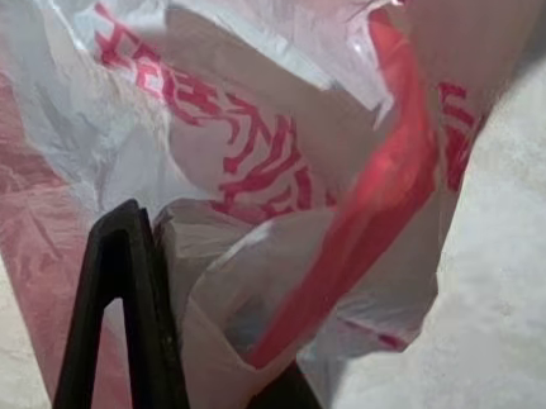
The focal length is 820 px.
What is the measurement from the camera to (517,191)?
0.486 meters

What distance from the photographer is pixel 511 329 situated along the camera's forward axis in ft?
1.732

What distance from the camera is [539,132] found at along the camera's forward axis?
470 millimetres

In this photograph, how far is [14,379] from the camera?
1.963 feet

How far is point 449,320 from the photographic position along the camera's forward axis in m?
0.529
